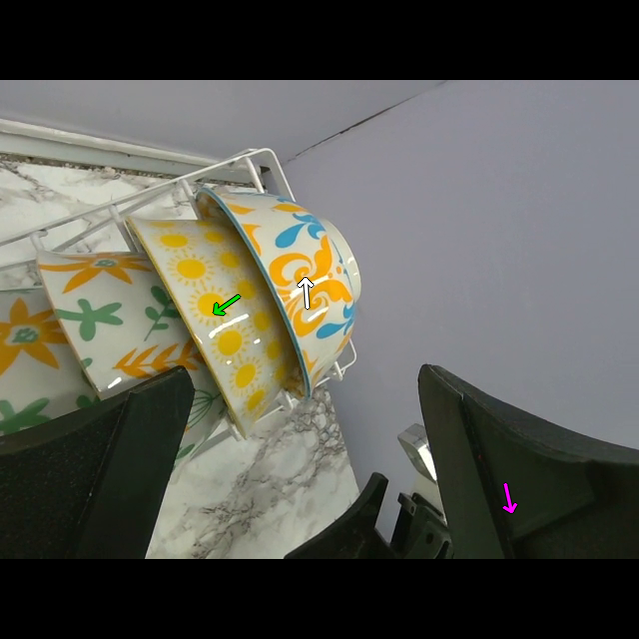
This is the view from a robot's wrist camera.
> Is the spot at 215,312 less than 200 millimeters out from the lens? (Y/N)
Y.
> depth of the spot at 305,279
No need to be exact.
Approx. 166 millimeters.
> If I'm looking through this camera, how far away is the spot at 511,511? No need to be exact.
Approx. 79 millimeters.
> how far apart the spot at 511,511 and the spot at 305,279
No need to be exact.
Approx. 114 millimeters.
